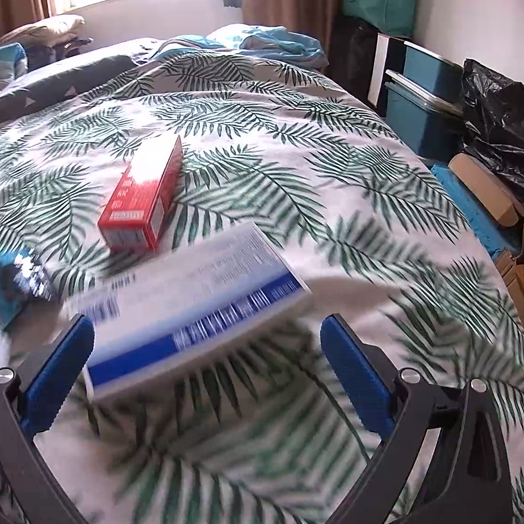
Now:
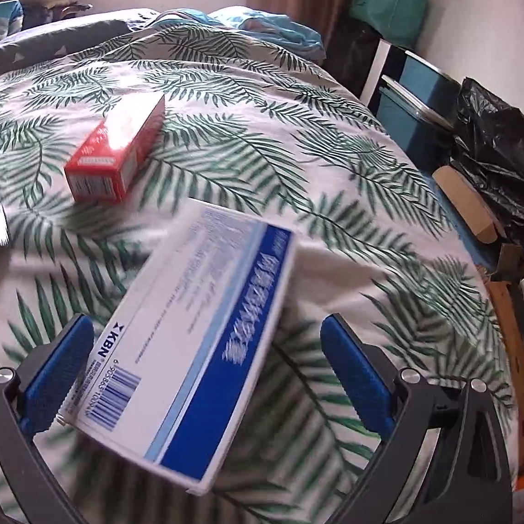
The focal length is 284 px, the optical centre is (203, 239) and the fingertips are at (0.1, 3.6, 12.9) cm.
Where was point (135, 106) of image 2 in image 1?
[154, 151]
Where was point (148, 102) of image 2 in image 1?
[166, 144]
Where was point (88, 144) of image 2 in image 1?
[117, 198]
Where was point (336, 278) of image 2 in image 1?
[355, 301]
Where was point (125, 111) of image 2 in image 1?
[146, 158]
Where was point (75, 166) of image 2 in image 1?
[108, 221]
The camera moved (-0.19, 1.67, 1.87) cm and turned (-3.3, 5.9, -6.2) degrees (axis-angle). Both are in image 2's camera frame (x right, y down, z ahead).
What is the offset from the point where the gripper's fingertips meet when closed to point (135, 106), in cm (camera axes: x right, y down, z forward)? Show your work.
Same point in image 1: (154, 151)
Lens distortion: too large to triangulate
Depth by eye ≈ 23.6 cm
Right of the camera ≈ -6.3 cm
Down from the camera ≈ -12.2 cm
From the fingertips = (right, down, depth) − fingertips = (-6.3, -12.2, 23.6) − (0.1, 3.6, 12.9) = (-6.4, -15.8, 10.7) cm
Between the fingers? no
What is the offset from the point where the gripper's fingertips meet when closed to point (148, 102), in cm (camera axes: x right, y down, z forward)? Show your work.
Same point in image 1: (166, 144)
Lens distortion: too large to triangulate
Depth by eye ≈ 24.3 cm
Right of the camera ≈ -5.3 cm
Down from the camera ≈ -13.0 cm
From the fingertips = (right, down, depth) − fingertips = (-5.3, -13.0, 24.3) − (0.1, 3.6, 12.9) = (-5.4, -16.6, 11.4) cm
Between the fingers? no
